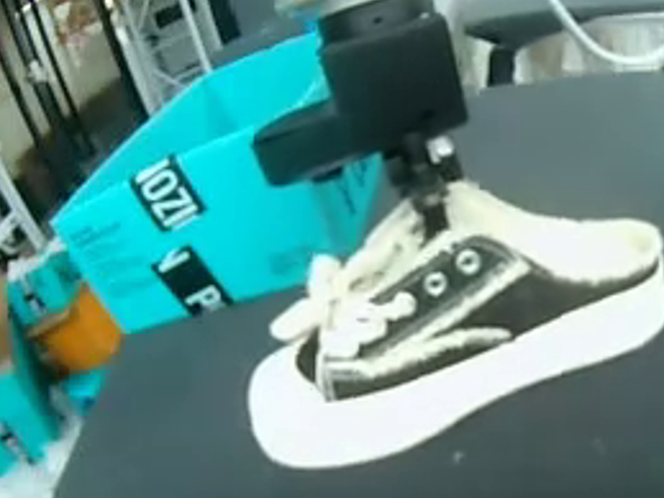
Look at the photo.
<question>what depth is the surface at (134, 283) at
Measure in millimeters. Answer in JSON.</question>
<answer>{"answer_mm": 533}</answer>
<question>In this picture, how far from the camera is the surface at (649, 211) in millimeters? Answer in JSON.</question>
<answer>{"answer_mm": 410}</answer>
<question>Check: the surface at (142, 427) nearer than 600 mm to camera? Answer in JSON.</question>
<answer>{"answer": true}</answer>
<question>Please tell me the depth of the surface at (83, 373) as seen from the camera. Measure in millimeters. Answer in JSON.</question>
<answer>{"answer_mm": 1674}</answer>
